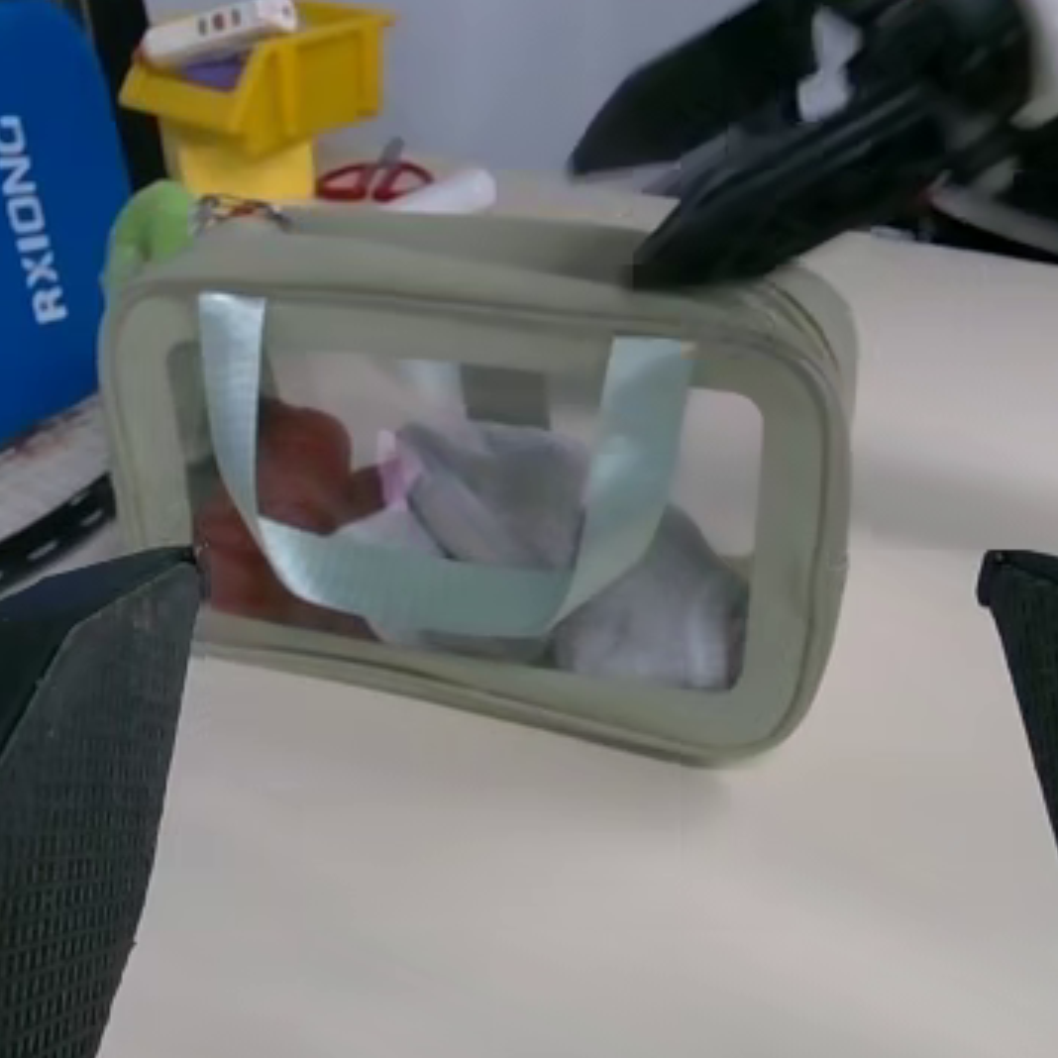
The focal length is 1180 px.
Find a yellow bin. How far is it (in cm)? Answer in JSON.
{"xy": [307, 84], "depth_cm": 82.2}
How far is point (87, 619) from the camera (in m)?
0.078
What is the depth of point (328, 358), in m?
0.382
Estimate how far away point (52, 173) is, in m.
0.530
